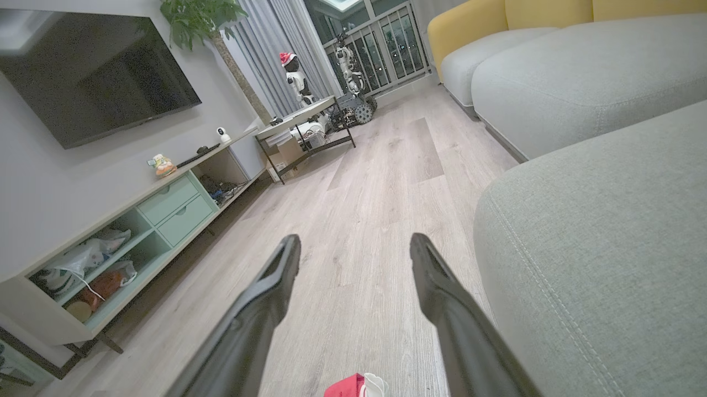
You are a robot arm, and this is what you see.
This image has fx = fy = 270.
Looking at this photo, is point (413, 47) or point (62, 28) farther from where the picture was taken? point (413, 47)
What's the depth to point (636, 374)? 0.19 m
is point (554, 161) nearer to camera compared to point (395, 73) yep
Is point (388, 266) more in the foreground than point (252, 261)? yep
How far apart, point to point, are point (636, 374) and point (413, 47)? 3.78 m
